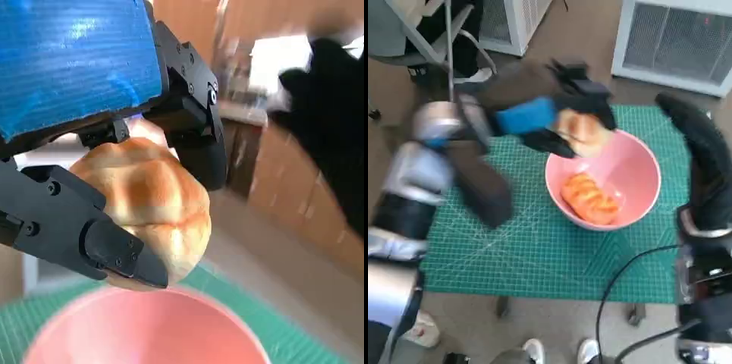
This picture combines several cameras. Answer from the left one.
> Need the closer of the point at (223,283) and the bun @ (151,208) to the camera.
the bun @ (151,208)
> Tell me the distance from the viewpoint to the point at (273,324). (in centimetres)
42.7 cm
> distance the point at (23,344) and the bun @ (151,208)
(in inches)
12.5 in
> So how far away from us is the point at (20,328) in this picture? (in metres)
0.354 m
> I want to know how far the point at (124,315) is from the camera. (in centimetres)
31.2 cm
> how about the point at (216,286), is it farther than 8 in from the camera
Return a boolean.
true
